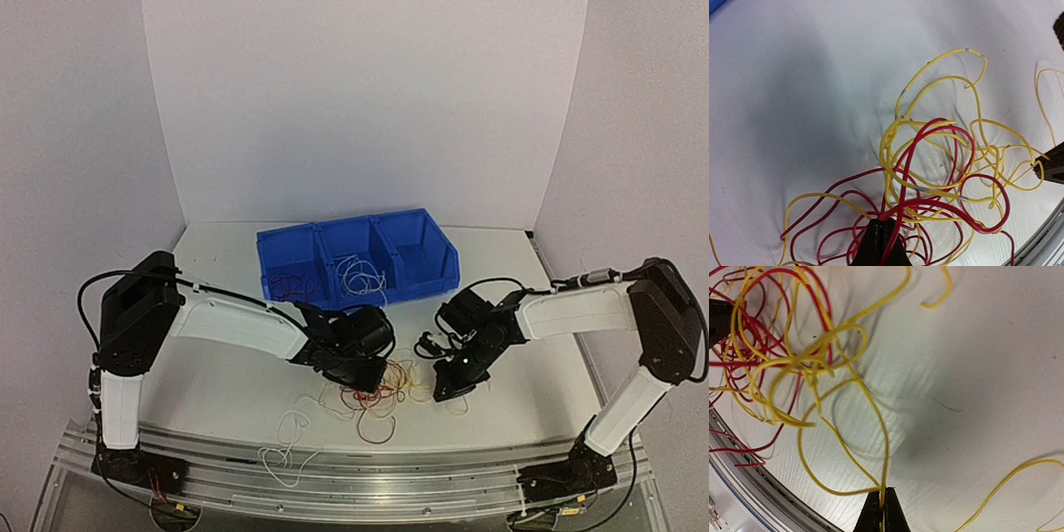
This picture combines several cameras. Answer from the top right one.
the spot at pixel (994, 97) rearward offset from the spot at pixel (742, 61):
3.1 centimetres
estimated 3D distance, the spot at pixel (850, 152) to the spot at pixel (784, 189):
4.9 centimetres
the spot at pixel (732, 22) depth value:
9.7 centimetres
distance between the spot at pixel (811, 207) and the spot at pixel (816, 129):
4.9 centimetres
